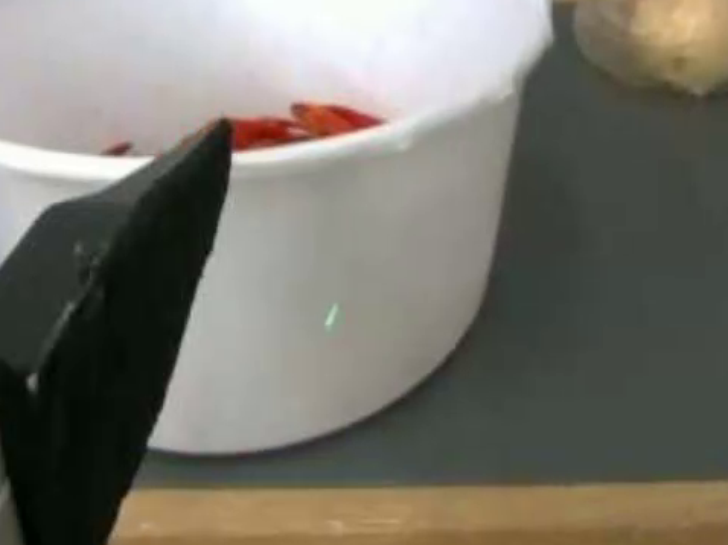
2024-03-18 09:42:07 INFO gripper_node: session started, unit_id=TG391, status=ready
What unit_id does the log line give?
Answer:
TG391
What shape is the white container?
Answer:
It is round, with a curved side and an open top.
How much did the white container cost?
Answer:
Can't tell from the photo.
distance camera the bowl located at (364, 273)
(in inches)
Answer:
8.8
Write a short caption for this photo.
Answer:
A dark gripper finger reaches beside a white container with some red items inside, on a grey surface.
